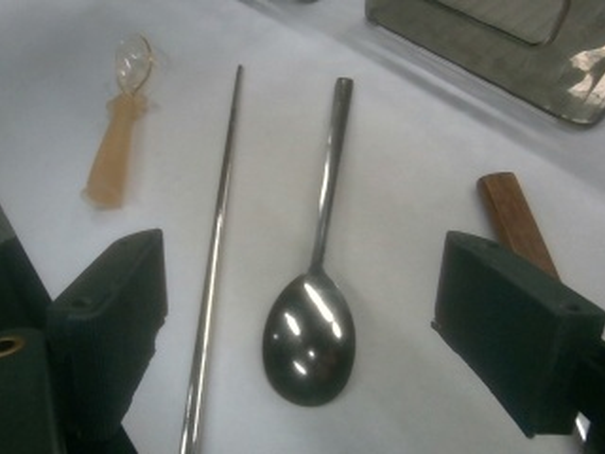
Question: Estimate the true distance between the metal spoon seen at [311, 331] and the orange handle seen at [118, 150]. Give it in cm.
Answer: roughly 15.0 cm

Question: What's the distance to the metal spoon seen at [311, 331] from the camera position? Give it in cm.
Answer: Somewhere near 16.1 cm.

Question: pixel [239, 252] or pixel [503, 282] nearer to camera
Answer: The nearer one is pixel [503, 282].

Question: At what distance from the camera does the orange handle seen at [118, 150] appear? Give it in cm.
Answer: 22.4 cm from the camera.

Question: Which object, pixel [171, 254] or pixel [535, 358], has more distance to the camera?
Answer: Pixel [171, 254] is further.

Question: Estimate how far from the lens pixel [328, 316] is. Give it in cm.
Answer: Pixel [328, 316] sits about 16.3 cm away.

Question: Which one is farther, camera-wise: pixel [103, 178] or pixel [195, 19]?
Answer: Pixel [195, 19], I'd say.

